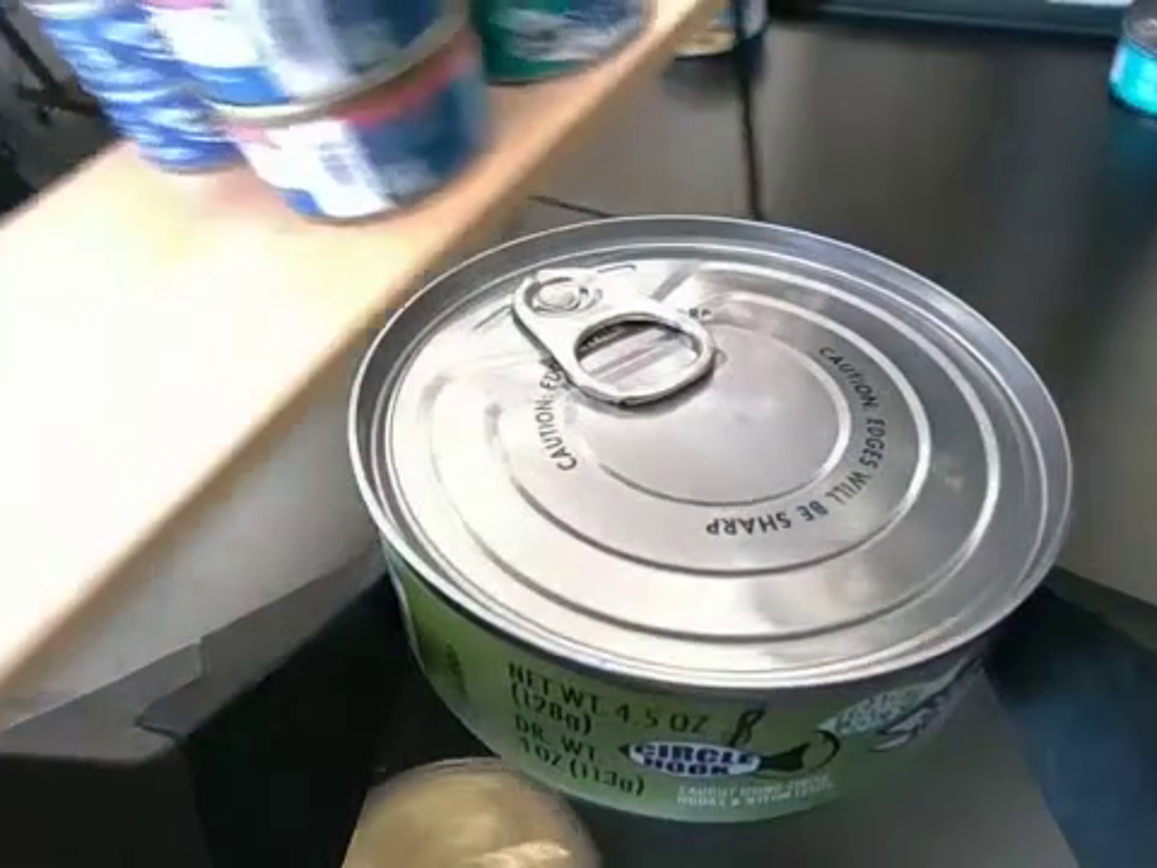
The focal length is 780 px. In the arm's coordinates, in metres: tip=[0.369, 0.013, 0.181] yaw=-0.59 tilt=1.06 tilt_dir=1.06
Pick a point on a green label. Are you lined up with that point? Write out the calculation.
Green label: at (613, 731)
Spot straight below the gripper: (696, 577)
Error right in the image ≈ -0.008 m
Error up in the image ≈ -0.029 m
Image right, in the arm's axes = (cos(yaw), sin(yaw)) = (cos(-0.59), sin(-0.59)) = (0.831, -0.556)
Image up, in the arm's axes = (-sin(yaw), cos(yaw)) = (0.556, 0.831)
Move = error right × image right + error up × image up = -0.008 × (0.831, -0.556) + (-0.029) × (0.556, 0.831) = (-0.023, -0.020) m
Goal = tip + move = (0.369, 0.013) + (-0.023, -0.020) = (0.346, -0.007) m
Distance to move = √((-0.023)² + (-0.020)²) = 0.030 m
Lined up (within 0.02 m)? 0.030 ≥ 0.02, so no
